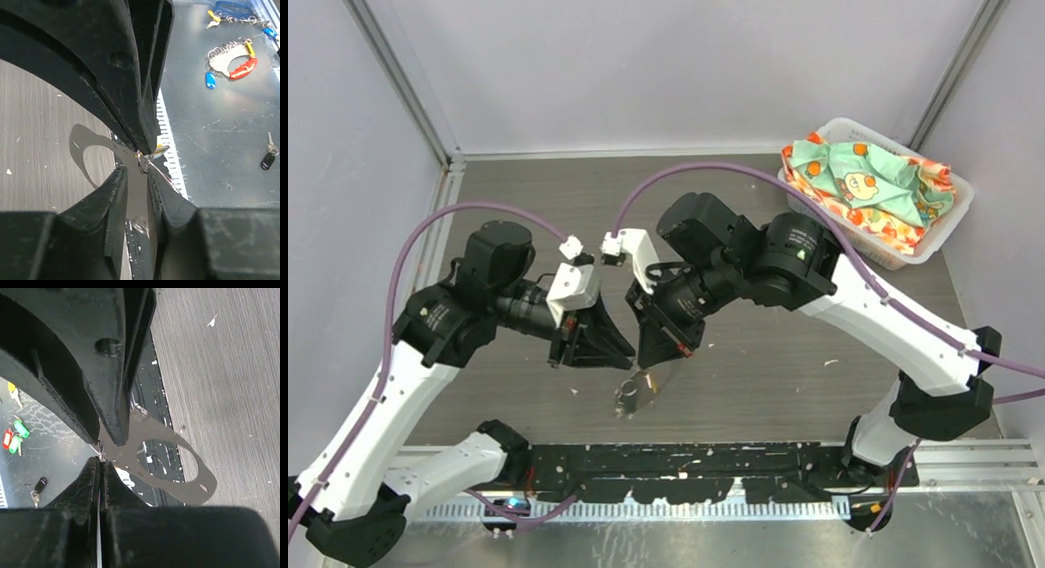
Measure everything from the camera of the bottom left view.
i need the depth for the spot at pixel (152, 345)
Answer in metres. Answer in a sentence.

The spot at pixel (152, 345) lies at roughly 0.459 m from the camera.

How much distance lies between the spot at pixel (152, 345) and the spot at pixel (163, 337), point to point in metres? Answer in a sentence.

A straight line from the spot at pixel (152, 345) to the spot at pixel (163, 337) would be 0.022 m long.

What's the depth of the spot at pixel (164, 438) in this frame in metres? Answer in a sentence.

The distance from the camera to the spot at pixel (164, 438) is 0.469 m.

